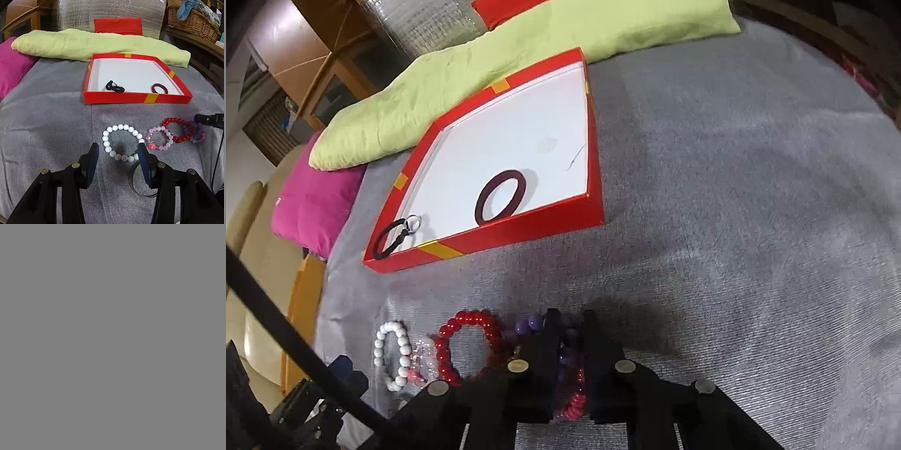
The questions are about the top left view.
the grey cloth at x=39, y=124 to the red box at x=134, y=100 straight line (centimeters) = 20
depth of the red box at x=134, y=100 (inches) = 8
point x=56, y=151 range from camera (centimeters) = 14
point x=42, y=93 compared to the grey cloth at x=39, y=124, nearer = grey cloth at x=39, y=124
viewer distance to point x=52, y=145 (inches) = 6
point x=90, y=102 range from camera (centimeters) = 21
